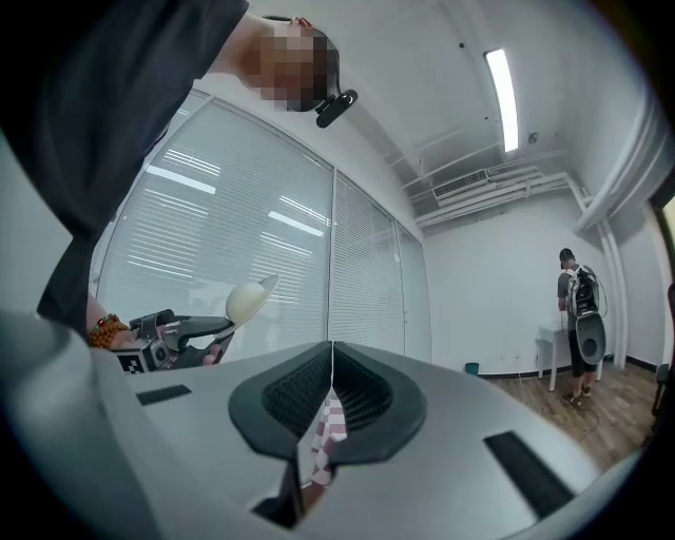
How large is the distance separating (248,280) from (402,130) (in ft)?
8.529

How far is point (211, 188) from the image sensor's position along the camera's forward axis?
0.573 m

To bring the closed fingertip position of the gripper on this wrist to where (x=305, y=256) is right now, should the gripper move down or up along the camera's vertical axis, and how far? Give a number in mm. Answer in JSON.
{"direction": "up", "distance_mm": 112}

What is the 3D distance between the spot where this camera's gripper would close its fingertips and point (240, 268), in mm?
674

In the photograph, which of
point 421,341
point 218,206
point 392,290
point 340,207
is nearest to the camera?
point 218,206

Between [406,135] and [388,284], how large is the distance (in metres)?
2.134

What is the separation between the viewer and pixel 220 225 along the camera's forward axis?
1.954 feet

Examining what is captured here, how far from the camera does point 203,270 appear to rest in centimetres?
52.2

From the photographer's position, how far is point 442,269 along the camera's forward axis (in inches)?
102.07

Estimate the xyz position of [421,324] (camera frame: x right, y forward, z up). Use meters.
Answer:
(1.163, 2.002, -0.795)

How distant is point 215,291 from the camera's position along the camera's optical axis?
544mm

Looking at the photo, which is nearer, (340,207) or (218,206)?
(218,206)

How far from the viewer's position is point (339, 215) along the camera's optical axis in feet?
3.915

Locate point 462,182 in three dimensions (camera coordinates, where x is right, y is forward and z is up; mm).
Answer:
(1943, 1939, 1314)

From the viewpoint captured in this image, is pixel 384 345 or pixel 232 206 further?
pixel 384 345

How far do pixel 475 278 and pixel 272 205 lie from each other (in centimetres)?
299.6

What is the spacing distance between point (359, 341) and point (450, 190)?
2.583 m

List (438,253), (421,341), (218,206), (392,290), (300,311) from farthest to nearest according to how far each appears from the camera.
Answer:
(438,253)
(421,341)
(392,290)
(300,311)
(218,206)

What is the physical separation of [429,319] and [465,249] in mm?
1388

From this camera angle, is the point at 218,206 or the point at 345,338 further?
the point at 345,338

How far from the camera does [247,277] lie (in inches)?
25.53

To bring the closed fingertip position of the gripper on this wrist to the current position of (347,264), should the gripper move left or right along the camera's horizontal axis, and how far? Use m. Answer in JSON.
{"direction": "right", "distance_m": 0.078}

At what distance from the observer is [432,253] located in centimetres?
279.7

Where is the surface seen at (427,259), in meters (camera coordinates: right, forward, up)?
(1.736, 2.841, 0.140)

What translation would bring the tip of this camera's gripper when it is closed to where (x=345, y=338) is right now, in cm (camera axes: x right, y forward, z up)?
(5.7, 87.2, -40.4)

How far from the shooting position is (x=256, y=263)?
2.266 ft

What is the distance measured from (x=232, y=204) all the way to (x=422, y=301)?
8.102 feet
